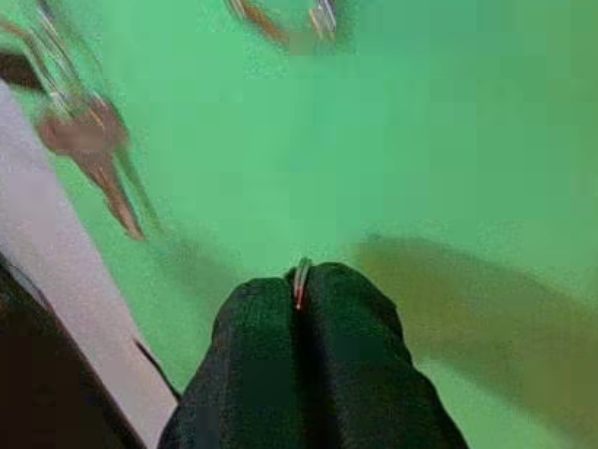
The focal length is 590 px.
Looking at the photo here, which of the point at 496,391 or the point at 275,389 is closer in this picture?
the point at 275,389

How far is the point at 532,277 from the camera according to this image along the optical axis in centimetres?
9.0

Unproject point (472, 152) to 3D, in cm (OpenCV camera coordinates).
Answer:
(2.4, -1.0, 8.5)

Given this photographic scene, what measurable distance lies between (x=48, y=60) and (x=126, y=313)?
19.1 cm

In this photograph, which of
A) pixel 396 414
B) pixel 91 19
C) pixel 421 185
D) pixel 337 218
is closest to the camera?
pixel 396 414

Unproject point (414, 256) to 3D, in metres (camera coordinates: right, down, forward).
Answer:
(0.020, 0.006, 0.106)

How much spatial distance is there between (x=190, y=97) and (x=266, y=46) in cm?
3.5

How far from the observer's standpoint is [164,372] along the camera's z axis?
339 millimetres

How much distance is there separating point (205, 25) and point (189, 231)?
81mm

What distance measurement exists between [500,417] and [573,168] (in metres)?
0.059

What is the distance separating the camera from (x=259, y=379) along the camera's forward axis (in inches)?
2.67

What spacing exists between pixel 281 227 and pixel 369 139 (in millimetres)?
41

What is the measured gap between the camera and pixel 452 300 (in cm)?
10.6

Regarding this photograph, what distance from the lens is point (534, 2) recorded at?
69 millimetres

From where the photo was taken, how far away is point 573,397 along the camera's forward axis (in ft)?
0.323

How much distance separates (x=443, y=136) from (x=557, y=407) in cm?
5.1

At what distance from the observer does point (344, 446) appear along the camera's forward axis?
61 millimetres

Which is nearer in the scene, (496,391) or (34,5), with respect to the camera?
(496,391)

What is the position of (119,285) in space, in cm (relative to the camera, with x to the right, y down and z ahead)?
(-9.2, 3.1, 29.2)

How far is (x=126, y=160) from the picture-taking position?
0.601ft

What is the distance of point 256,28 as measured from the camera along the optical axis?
10.1 centimetres

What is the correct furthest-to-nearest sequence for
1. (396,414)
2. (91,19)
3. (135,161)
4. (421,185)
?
1. (135,161)
2. (91,19)
3. (421,185)
4. (396,414)
